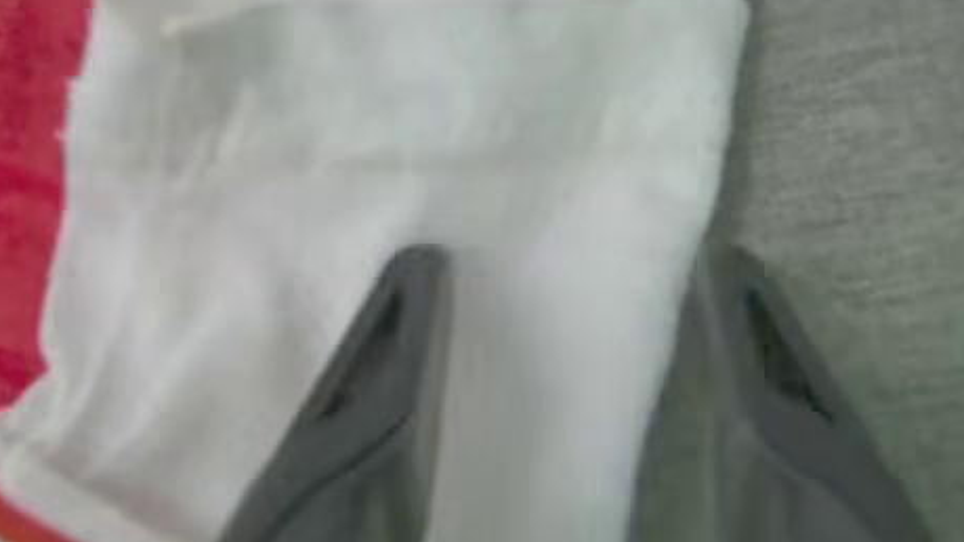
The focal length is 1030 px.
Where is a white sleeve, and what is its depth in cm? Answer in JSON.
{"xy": [427, 19], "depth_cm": 12.0}
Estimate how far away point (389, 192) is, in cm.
11.9
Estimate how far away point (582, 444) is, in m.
0.113
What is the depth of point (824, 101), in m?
0.116
